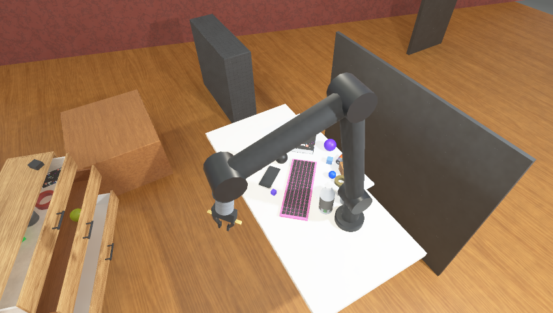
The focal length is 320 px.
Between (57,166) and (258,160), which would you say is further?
(57,166)

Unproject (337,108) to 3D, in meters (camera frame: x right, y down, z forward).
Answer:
(0.164, -0.129, 0.864)

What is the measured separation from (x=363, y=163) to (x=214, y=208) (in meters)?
0.52

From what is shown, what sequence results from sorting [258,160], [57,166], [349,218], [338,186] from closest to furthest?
[258,160]
[349,218]
[338,186]
[57,166]

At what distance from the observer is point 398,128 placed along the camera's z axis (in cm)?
172.0

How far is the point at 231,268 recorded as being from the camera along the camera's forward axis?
6.437ft

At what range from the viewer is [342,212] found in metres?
1.39

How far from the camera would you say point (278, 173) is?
5.364ft

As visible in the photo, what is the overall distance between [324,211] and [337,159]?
1.070 feet

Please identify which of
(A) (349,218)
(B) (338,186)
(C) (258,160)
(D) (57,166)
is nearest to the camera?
(C) (258,160)

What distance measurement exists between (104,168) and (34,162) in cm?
47.1

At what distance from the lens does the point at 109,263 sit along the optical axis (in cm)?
200.7

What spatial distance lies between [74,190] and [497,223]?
269.7 centimetres

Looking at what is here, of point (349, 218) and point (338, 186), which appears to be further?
point (338, 186)

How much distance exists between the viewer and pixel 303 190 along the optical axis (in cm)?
154.2

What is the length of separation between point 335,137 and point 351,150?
1.34 metres

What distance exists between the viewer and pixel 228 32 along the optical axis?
8.663 feet

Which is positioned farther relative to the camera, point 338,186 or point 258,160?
point 338,186

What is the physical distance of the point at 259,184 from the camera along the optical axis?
5.212 feet

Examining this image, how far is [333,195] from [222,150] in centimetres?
69.9

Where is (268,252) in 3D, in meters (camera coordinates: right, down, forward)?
(-0.052, 0.606, 2.031)

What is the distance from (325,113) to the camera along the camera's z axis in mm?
864

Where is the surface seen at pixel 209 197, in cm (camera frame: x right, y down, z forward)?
(-48.7, 30.2, 233.3)
